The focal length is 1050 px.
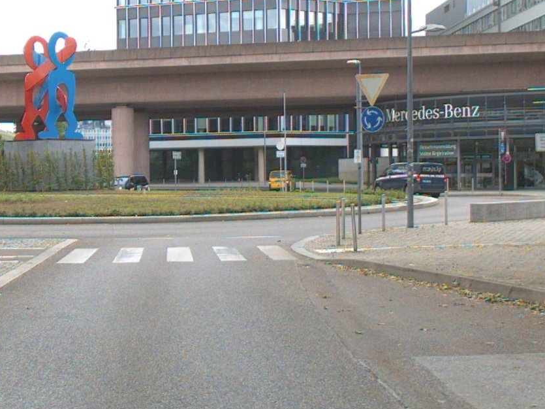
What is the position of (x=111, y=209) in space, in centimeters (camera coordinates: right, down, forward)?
(-566, 17, 3684)

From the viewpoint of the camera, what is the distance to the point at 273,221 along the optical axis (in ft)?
114

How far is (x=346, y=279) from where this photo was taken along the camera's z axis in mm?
16075

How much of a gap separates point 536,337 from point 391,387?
2856 mm

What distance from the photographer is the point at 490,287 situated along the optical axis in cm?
1387

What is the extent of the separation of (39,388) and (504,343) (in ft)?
14.7

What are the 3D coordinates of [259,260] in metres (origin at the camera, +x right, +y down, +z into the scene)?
(-0.24, 0.97, 19.42)

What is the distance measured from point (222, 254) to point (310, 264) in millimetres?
2867

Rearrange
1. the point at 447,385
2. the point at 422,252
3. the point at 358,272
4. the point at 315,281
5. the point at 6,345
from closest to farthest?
the point at 447,385 → the point at 6,345 → the point at 315,281 → the point at 358,272 → the point at 422,252

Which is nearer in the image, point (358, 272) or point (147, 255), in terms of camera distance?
point (358, 272)

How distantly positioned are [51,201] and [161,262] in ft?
69.2

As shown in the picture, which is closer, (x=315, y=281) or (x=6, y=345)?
(x=6, y=345)

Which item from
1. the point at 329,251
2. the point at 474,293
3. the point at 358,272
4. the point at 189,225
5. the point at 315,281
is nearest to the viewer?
the point at 474,293

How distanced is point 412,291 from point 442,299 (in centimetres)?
85

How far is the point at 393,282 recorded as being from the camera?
15.4 meters

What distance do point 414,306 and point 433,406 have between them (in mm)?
5200

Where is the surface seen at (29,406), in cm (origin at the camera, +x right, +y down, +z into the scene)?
(-163, 129, 697)

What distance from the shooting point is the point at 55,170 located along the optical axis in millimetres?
48712

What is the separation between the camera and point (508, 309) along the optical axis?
40.3ft

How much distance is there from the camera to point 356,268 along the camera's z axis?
17662 millimetres

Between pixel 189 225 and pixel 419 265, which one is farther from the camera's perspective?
pixel 189 225

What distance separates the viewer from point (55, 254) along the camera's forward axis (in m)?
20.6

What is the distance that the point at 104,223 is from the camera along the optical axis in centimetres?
3344
